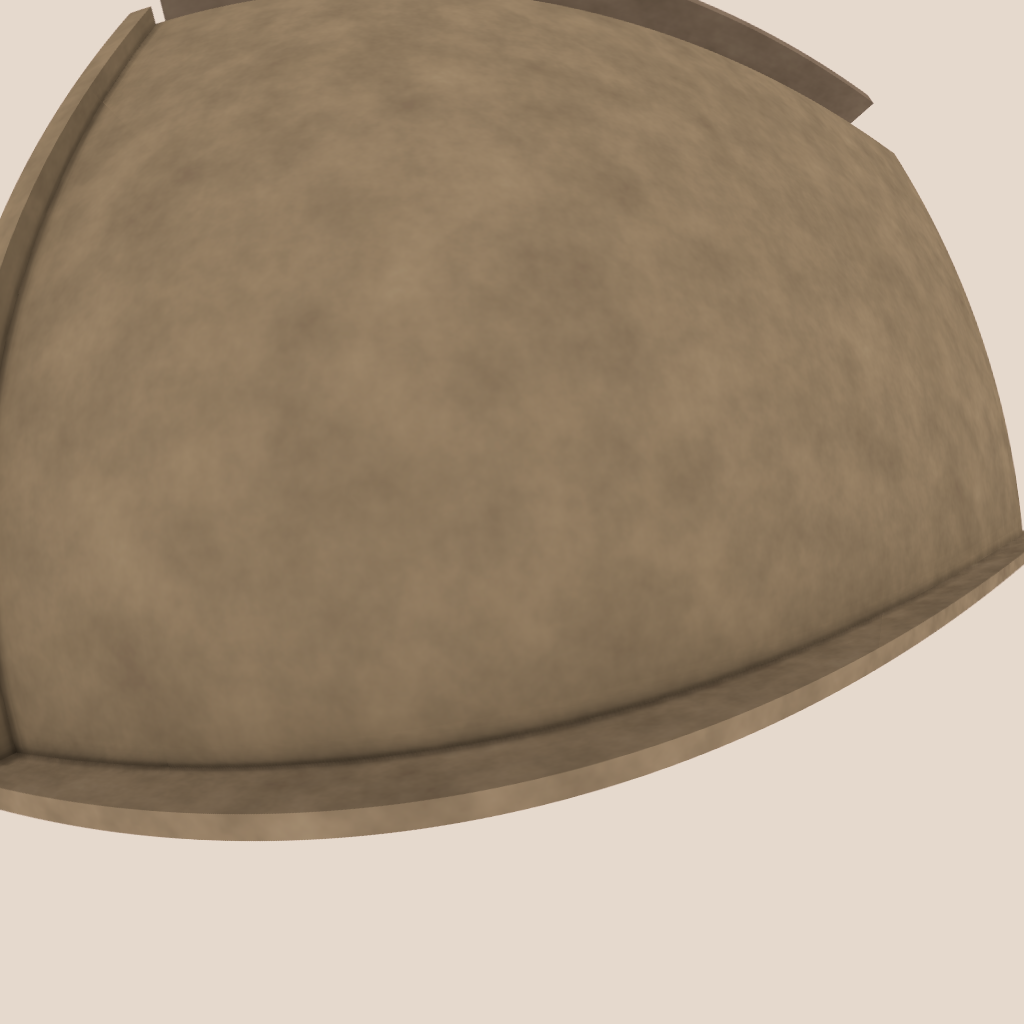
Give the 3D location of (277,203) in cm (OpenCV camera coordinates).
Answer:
(-53.8, -70.8, 84.6)

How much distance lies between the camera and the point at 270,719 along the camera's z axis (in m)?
0.740

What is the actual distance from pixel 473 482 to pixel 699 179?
1.211 metres

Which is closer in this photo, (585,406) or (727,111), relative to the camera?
(585,406)

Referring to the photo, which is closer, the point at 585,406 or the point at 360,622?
the point at 360,622

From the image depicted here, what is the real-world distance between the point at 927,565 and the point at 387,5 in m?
2.824

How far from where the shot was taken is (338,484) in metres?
0.823

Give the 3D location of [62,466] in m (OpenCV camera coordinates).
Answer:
(-0.931, -0.094, 0.677)

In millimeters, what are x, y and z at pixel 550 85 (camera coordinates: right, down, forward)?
(122, -1346, 1083)

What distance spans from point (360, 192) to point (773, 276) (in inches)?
46.04

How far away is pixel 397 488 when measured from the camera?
2.781ft

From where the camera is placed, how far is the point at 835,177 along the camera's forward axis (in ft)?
4.685

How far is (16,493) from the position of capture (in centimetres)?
63.6

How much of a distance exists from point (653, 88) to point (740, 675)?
1.926 meters

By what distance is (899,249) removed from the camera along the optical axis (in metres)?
1.487

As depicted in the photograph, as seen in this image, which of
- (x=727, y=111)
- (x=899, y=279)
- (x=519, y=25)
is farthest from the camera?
(x=899, y=279)

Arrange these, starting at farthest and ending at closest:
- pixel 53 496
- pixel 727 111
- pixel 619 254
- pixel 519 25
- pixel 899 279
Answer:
1. pixel 899 279
2. pixel 727 111
3. pixel 519 25
4. pixel 619 254
5. pixel 53 496

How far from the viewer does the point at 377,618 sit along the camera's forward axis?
81.2 cm

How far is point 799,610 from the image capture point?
1.041 meters

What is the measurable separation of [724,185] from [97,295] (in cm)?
178.8

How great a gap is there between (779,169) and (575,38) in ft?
3.053

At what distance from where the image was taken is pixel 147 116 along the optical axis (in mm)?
768

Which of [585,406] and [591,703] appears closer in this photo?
[591,703]
